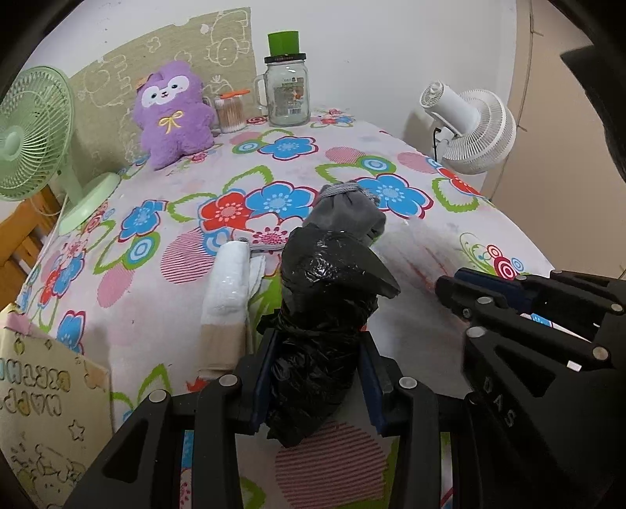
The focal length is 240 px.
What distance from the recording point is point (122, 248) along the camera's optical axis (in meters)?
0.203

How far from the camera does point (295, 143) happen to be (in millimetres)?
320

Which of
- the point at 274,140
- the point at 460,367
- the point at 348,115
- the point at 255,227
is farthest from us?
the point at 348,115

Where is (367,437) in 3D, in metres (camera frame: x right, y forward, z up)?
(0.027, 0.104, -0.086)

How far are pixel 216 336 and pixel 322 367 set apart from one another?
6.7 cm

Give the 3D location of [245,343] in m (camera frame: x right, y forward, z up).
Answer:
(-0.041, 0.132, -0.041)

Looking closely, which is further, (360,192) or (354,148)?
(354,148)

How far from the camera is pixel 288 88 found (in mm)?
322

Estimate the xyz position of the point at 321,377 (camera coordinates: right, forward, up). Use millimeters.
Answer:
(2, 98, -45)

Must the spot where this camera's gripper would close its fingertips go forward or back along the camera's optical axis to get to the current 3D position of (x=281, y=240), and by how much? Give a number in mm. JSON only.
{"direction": "forward", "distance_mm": 63}

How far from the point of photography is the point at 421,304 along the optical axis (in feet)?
0.498

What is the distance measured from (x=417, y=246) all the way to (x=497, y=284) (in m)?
0.086

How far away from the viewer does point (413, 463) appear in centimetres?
4.3

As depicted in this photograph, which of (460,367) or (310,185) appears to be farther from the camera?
(310,185)

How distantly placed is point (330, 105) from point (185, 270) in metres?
0.549

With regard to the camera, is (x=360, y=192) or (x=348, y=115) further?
(x=348, y=115)

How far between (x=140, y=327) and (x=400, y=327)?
188mm

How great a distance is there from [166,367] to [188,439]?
0.052m

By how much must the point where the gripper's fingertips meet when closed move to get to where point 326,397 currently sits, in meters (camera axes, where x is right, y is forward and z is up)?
(0.005, -0.033, -0.021)

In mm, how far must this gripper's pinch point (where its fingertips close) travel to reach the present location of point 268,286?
55

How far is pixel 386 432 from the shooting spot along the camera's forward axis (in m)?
0.064

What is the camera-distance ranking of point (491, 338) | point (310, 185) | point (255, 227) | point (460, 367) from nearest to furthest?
point (491, 338) → point (460, 367) → point (255, 227) → point (310, 185)

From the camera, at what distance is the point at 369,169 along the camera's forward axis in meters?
0.263

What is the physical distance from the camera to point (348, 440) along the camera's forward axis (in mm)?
104

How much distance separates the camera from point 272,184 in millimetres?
248

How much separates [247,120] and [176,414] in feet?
1.799

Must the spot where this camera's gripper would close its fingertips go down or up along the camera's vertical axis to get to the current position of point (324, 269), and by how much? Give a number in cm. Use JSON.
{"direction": "up", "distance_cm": 3.6}
